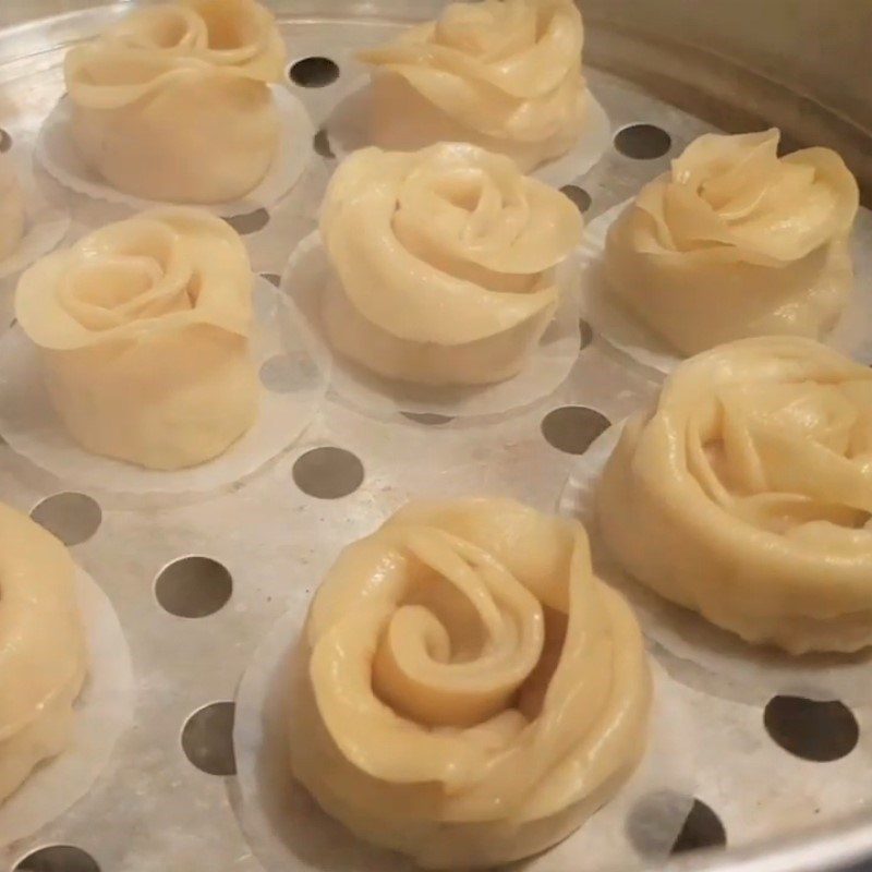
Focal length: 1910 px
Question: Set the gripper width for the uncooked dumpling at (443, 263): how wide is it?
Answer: 5.2 centimetres.

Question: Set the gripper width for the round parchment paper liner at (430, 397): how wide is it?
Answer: 6.6 centimetres.

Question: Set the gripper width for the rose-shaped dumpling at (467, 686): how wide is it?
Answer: 6.3 centimetres.

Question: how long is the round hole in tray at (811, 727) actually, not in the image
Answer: 1.9 centimetres.

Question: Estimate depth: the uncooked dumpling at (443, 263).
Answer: 40.6 centimetres.

